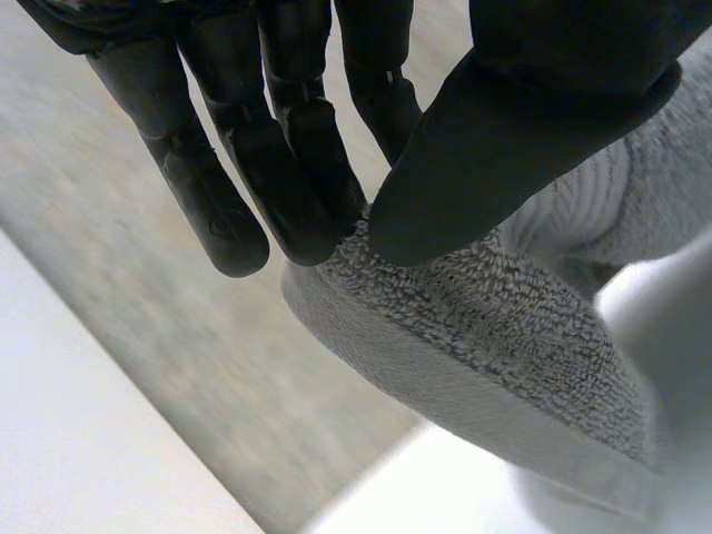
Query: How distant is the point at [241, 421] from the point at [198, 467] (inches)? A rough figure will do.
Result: 3
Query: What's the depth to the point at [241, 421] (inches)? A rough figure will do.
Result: 23
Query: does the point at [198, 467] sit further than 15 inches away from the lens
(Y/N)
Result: Y.
